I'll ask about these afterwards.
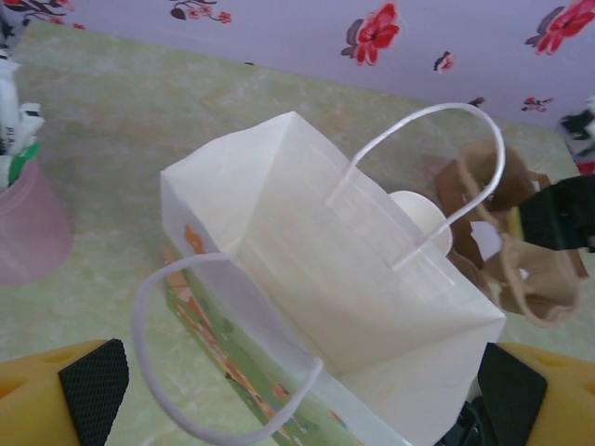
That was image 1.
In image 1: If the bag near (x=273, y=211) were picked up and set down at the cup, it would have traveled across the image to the left.
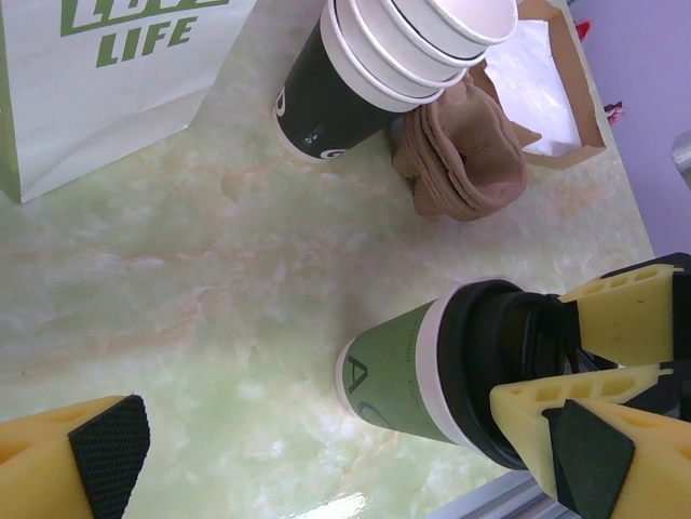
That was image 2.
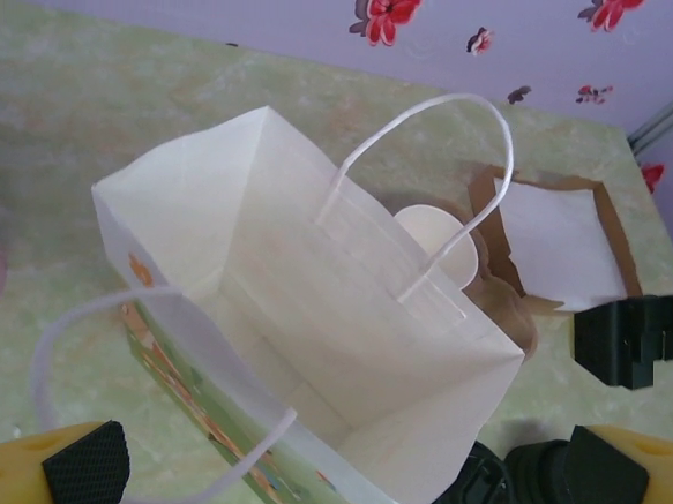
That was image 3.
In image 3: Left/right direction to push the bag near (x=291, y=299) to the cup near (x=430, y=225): right.
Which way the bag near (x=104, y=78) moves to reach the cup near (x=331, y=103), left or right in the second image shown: right.
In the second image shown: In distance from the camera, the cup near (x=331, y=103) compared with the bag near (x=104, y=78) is farther.
